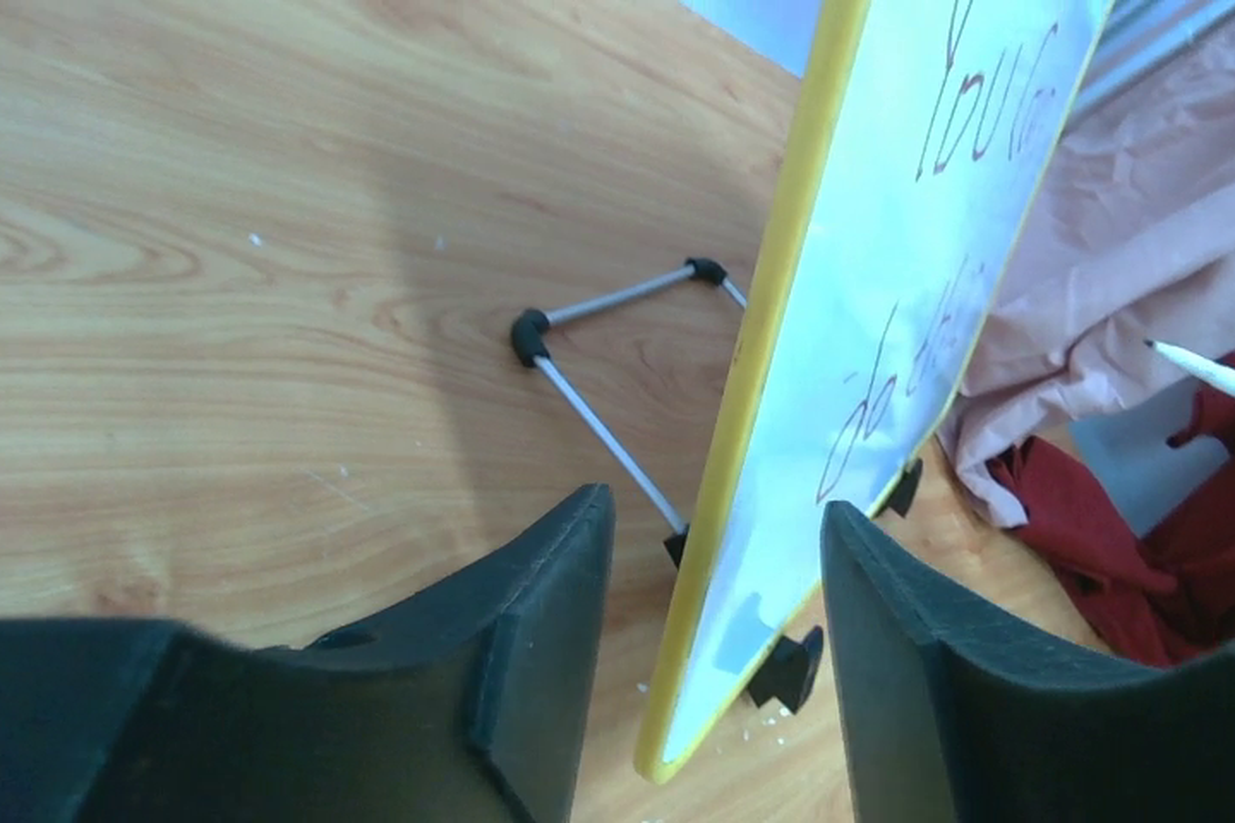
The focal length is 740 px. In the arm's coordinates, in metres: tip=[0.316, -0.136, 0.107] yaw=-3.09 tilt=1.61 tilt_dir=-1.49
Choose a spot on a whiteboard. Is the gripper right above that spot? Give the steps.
Whiteboard: at (944, 78)
Where the gripper would land: (714, 511)
Error right in the picture ≈ 0.000 m
Error up in the picture ≈ 0.074 m
Picture right, in the arm's axes = (cos(yaw), sin(yaw)) = (cos(-3.09), sin(-3.09)) = (-0.999, -0.052)
Picture up, in the arm's axes = (-sin(yaw), cos(yaw)) = (0.052, -0.999)
Move = error right · picture right + error up · picture up = 0.000 · (-0.999, -0.052) + 0.074 · (0.052, -0.999) = (0.004, -0.074) m
New position = tip + move = (0.316, -0.136) + (0.004, -0.074) = (0.320, -0.210) m
Distance to move = √(0.004² + (-0.074)²) = 0.074 m
Lined up (within 0.02 m)? 0.074 ≥ 0.02, so no
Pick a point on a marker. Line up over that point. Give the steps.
Marker: at (1232, 381)
Where the gripper would land: (714, 511)
Error right in the picture ≈ 0.237 m
Error up in the picture ≈ 0.147 m
Picture right, in the arm's axes = (cos(yaw), sin(yaw)) = (cos(-3.09), sin(-3.09)) = (-0.999, -0.052)
Picture up, in the arm's axes = (-sin(yaw), cos(yaw)) = (0.052, -0.999)
Move = error right · picture right + error up · picture up = 0.237 · (-0.999, -0.052) + 0.147 · (0.052, -0.999) = (-0.229, -0.159) m
New position = tip + move = (0.316, -0.136) + (-0.229, -0.159) = (0.087, -0.295) m
Distance to move = √((-0.229)² + (-0.159)²) = 0.279 m
Already lined up (within 0.02 m)? 0.279 ≥ 0.02, so no
